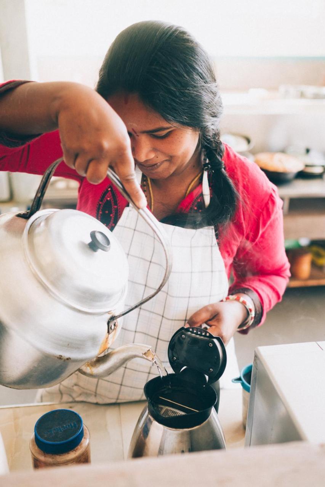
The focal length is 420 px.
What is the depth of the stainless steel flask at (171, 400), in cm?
69.3
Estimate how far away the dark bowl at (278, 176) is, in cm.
262.1
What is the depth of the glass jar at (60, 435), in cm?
68.6
